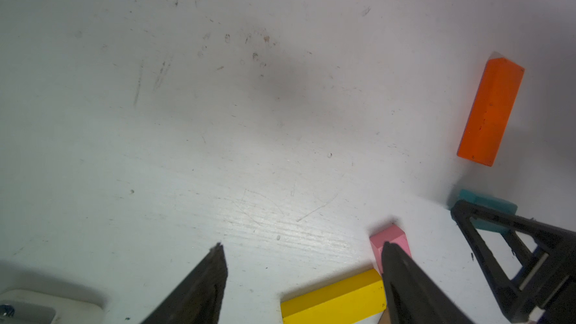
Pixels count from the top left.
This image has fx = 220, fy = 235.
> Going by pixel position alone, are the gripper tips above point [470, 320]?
Yes
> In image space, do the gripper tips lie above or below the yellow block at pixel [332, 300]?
Above
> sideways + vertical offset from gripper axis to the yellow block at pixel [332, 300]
Right: 0.8 in and down: 4.5 in
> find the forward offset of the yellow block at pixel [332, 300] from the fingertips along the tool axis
1.6 in
